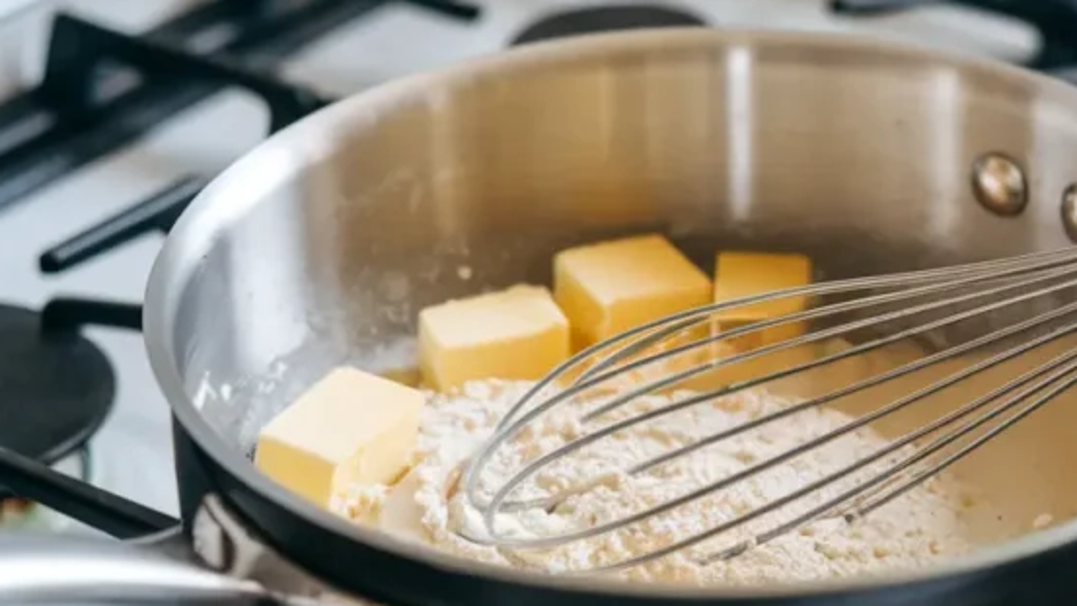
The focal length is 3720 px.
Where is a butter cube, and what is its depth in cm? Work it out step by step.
Location: (343, 439)
Opposite edges: (263, 472), (423, 402)
Size in the image = √((423 - 263)² + (472 - 402)²) = 175 px
Real size ≈ 3.2 cm
Depth = focal length × real size / size in the image = 3720 × 3.2 / 175 = 68.0 cm
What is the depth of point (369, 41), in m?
0.932
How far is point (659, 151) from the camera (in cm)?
75.3
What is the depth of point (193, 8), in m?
0.939
